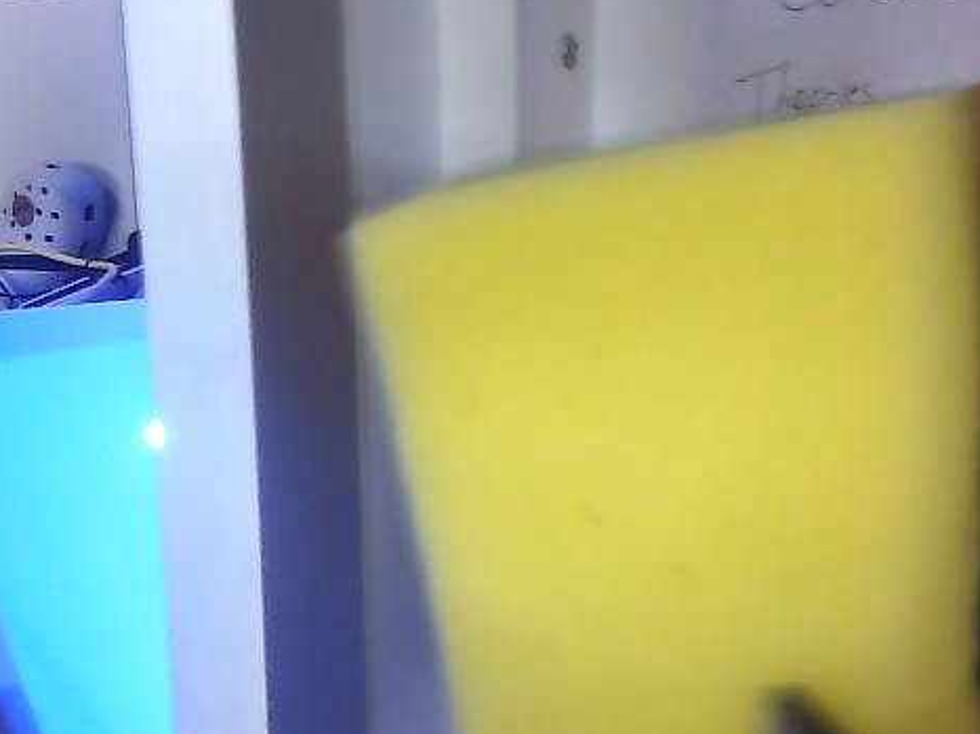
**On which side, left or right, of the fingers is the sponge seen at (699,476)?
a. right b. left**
a

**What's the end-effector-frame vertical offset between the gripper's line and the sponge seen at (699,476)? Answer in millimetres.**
up by 17 mm

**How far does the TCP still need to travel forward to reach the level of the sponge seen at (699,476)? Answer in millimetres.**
13 mm

